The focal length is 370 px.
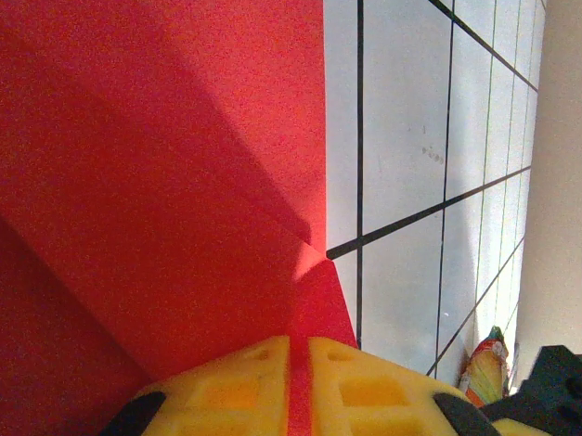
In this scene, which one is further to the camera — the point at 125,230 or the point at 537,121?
the point at 537,121

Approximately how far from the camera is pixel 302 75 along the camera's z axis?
9.7cm

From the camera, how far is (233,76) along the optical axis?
3.20 inches

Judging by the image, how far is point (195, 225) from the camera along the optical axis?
7.4cm

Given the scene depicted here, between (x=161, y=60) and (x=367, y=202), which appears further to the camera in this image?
(x=367, y=202)

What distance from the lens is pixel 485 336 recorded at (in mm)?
352

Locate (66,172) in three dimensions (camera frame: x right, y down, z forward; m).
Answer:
(-0.034, -0.007, 0.056)

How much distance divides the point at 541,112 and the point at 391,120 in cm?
52.0

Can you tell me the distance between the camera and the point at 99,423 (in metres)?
0.063

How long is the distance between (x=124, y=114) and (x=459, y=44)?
0.674 ft

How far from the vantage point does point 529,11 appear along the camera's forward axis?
0.383m

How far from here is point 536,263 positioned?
57.4cm

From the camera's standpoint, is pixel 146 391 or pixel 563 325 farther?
pixel 563 325

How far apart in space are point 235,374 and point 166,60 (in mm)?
62

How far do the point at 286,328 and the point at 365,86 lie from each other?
8.6cm

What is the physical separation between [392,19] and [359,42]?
0.094 feet

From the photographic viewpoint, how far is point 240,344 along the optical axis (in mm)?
83

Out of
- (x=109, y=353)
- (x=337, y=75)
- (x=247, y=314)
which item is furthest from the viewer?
(x=337, y=75)

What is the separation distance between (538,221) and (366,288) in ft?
1.799

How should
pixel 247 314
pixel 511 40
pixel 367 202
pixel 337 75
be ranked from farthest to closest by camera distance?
pixel 511 40, pixel 367 202, pixel 337 75, pixel 247 314

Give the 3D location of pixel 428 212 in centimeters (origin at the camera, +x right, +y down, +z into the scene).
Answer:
(7.2, -0.3, 19.1)

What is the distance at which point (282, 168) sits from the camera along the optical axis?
95 mm

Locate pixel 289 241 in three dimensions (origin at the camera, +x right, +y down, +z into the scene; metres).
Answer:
(0.000, 0.006, 0.094)
